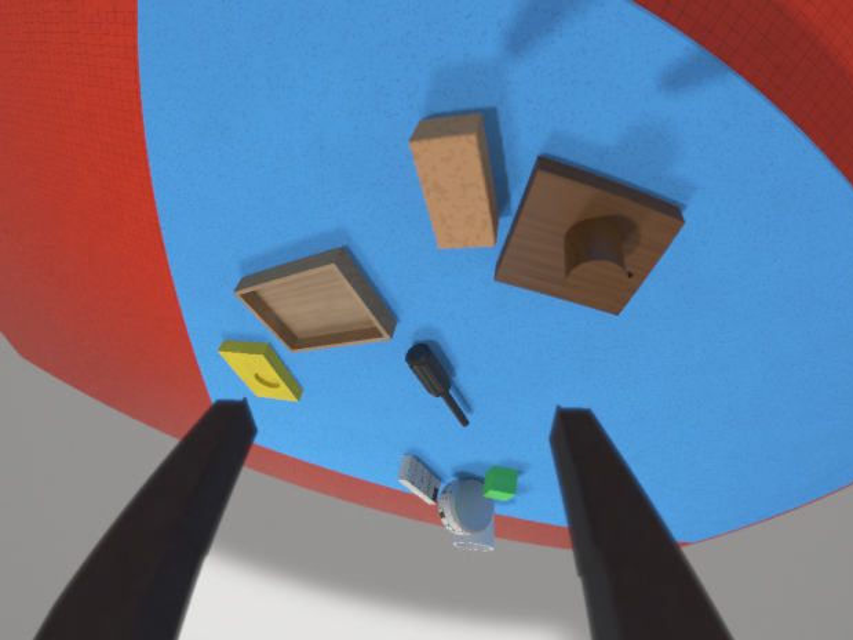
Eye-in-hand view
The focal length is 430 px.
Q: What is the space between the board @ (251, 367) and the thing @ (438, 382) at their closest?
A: 15.2 cm
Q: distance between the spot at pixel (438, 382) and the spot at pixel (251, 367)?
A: 20.9 cm
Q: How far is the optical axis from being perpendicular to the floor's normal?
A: 39°
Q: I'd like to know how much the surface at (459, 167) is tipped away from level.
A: 0°
